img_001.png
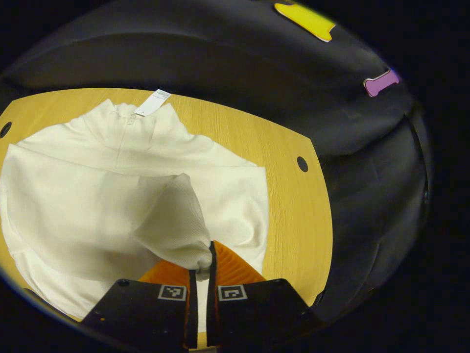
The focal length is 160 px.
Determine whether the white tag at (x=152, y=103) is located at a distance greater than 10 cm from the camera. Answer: yes
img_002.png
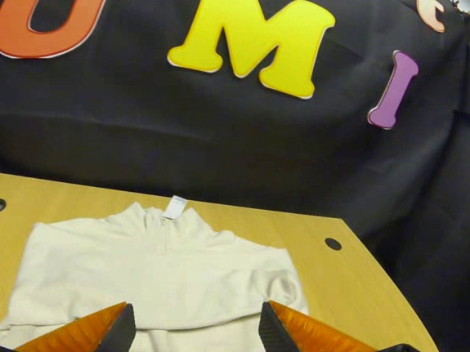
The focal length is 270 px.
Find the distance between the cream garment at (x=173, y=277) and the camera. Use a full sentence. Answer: Seen from the camera, the cream garment at (x=173, y=277) lies at a depth of 38.1 cm.
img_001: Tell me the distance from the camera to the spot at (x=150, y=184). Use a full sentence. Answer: The distance between the lens and the spot at (x=150, y=184) is 18.5 cm.
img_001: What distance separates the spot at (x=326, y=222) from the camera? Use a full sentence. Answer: Seen from the camera, the spot at (x=326, y=222) lies at a depth of 41.6 cm.
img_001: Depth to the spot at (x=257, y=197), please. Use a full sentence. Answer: The spot at (x=257, y=197) is at a depth of 28.8 cm.
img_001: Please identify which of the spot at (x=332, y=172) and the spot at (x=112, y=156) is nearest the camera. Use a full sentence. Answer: Comparing the spot at (x=332, y=172) and the spot at (x=112, y=156), the smaller distance from the camera belongs to the spot at (x=112, y=156).
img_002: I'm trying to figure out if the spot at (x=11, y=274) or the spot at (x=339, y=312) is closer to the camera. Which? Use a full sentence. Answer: Between the spot at (x=11, y=274) and the spot at (x=339, y=312), the one that comes first in depth is the spot at (x=11, y=274).
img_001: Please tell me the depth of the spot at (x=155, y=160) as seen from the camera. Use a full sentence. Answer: From the lens, the spot at (x=155, y=160) is about 21.2 cm away.
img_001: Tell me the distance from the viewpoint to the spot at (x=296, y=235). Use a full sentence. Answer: From the look of it, the spot at (x=296, y=235) is 32.6 cm from the camera.
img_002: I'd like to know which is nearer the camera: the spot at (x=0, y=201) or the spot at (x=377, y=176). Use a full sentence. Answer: Of the spot at (x=0, y=201) and the spot at (x=377, y=176), the camera is closer to the spot at (x=0, y=201).
